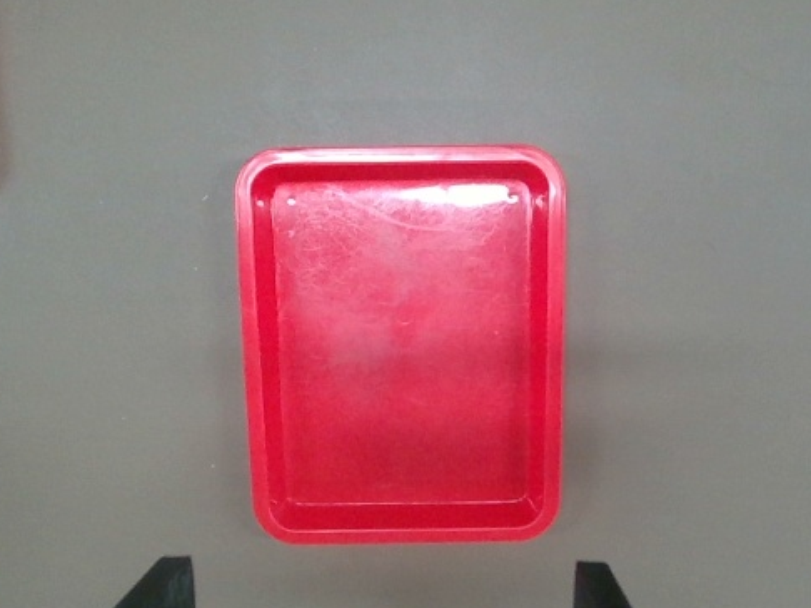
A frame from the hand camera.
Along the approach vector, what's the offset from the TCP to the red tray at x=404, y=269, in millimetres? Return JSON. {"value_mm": 398}
